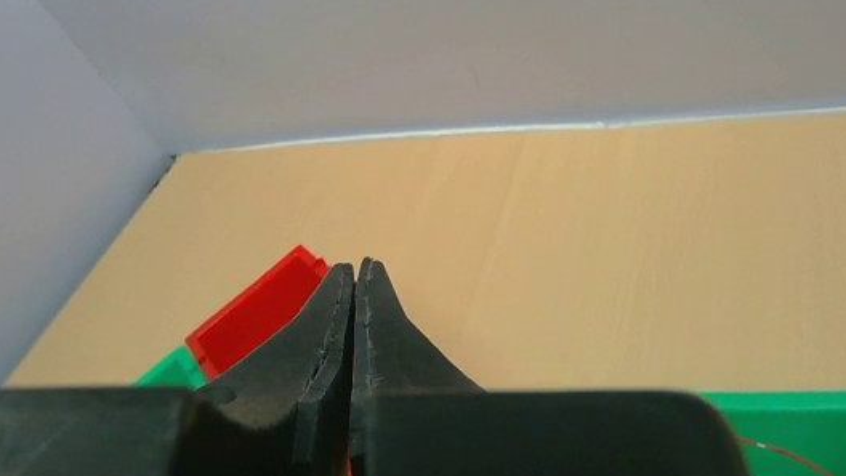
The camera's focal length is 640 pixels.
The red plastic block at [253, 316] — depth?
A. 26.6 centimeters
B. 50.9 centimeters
B.
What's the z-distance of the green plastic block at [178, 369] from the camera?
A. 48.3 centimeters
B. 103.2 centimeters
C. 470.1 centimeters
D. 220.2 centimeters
A.
